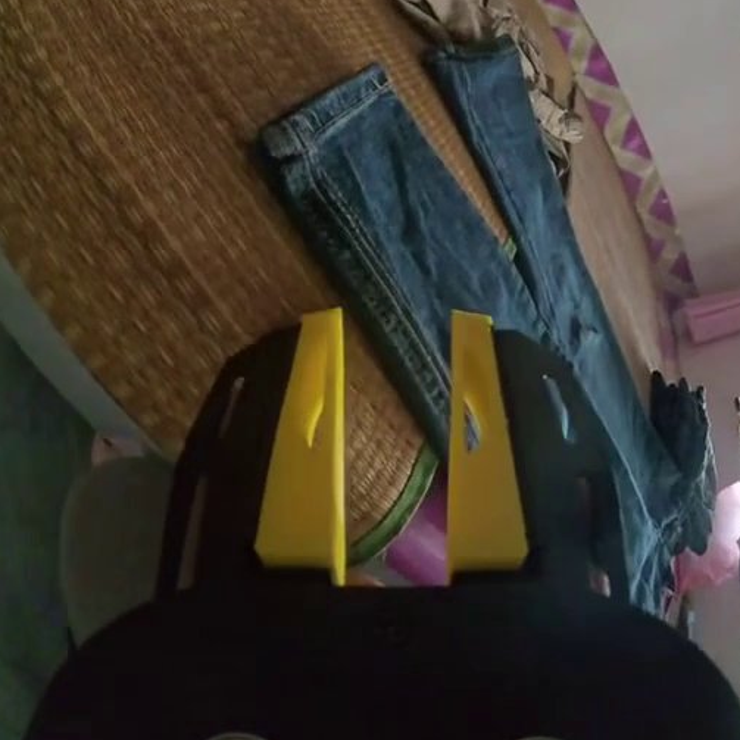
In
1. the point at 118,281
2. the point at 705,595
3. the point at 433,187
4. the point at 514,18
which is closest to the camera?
the point at 118,281

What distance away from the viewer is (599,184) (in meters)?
0.955

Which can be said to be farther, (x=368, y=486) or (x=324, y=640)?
(x=368, y=486)

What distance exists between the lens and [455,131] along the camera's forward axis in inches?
12.93

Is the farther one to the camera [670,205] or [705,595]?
[670,205]

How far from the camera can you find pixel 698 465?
2.420ft

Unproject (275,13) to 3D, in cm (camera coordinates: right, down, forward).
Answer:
(-6.3, -21.3, 19.1)

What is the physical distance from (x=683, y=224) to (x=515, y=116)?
1.942 m

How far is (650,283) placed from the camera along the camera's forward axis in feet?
4.654

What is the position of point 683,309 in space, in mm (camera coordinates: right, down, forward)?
(1686, -274, 1838)

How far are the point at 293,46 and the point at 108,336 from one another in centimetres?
19.6

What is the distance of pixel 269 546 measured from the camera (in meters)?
0.069

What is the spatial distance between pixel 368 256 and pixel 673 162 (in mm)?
2113

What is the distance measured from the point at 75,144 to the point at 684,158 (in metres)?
2.241

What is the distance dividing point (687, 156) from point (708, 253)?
55.9 cm

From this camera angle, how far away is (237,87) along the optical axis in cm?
16.7

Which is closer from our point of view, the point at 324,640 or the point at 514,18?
the point at 324,640

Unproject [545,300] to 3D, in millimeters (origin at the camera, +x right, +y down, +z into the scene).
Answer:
(185, -70, 411)

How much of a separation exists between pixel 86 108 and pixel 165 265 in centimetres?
7.0

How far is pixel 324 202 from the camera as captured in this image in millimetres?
175

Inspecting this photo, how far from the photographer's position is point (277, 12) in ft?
0.630

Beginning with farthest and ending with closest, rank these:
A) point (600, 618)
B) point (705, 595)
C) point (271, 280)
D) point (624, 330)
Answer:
1. point (705, 595)
2. point (624, 330)
3. point (271, 280)
4. point (600, 618)

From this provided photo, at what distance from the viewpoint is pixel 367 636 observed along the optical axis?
0.051 m
